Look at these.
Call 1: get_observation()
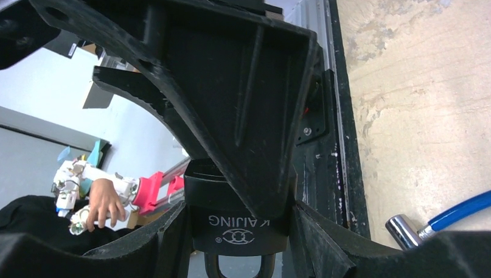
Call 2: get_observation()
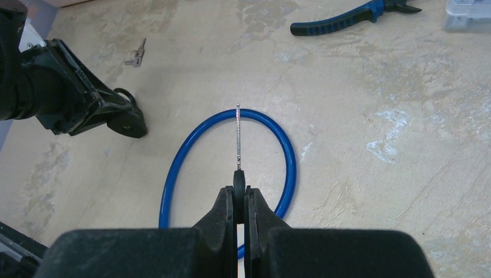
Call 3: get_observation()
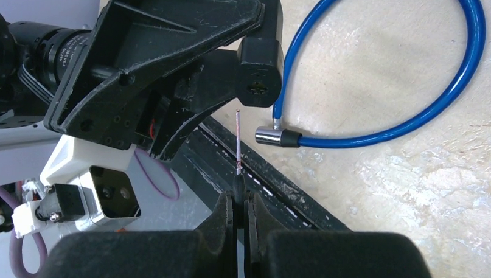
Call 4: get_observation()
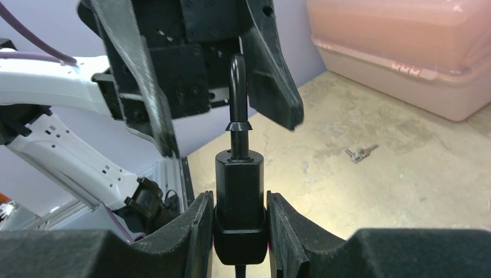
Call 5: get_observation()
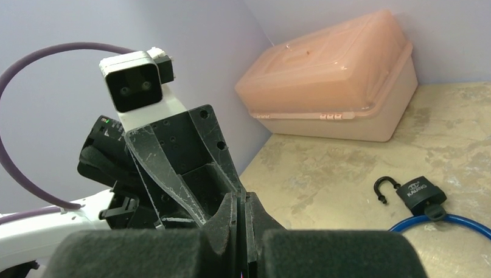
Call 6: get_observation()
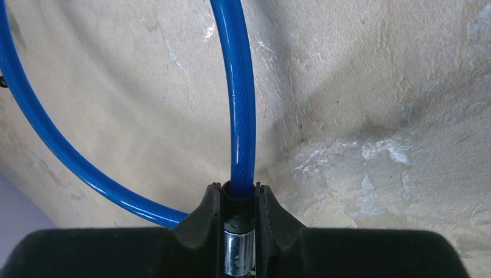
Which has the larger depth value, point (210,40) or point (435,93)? I think point (210,40).
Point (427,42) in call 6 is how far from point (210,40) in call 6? Best guess: 10.2 centimeters.
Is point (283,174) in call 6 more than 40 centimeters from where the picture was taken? no
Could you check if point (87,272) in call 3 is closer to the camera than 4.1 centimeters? yes
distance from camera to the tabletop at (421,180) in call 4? That's 42.3 centimeters.
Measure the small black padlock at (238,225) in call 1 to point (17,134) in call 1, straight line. Best guess: 269.2 centimeters.
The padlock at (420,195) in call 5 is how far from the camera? 42.1 centimeters.
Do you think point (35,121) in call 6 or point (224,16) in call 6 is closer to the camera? Pretty sure it's point (224,16) in call 6.
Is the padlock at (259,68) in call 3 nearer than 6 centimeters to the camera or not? no
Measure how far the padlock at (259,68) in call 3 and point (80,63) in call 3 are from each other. Roughly 9.7 centimeters.
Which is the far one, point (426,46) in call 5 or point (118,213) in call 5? The farther one is point (426,46) in call 5.
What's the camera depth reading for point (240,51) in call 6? 10.7 centimeters.
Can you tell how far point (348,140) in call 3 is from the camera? That's 30.0 centimeters.
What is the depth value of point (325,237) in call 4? It's about 8.4 centimeters away.
